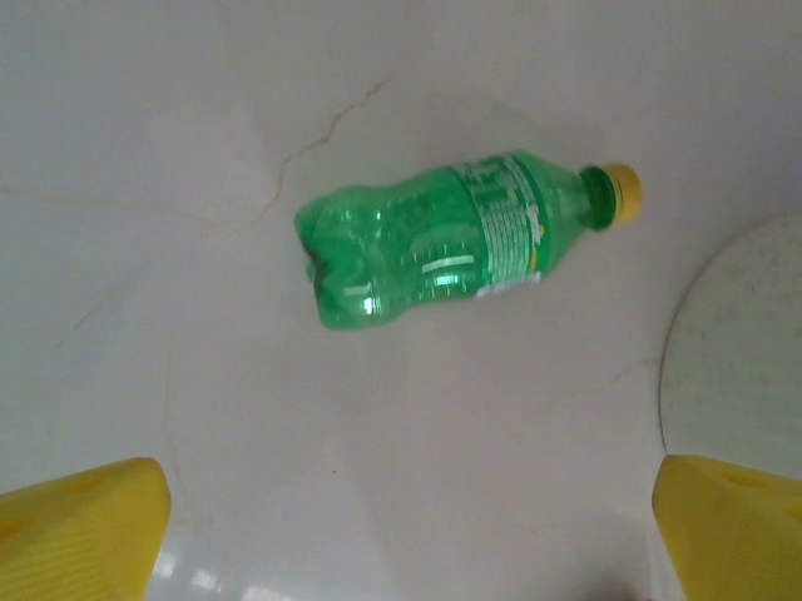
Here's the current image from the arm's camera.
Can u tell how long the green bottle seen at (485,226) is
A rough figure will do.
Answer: Roughly 16 centimetres.
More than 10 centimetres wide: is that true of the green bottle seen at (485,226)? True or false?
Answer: False.
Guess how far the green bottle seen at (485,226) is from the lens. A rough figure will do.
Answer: Roughly 20 centimetres.
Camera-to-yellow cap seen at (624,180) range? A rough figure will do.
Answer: Roughly 23 centimetres.
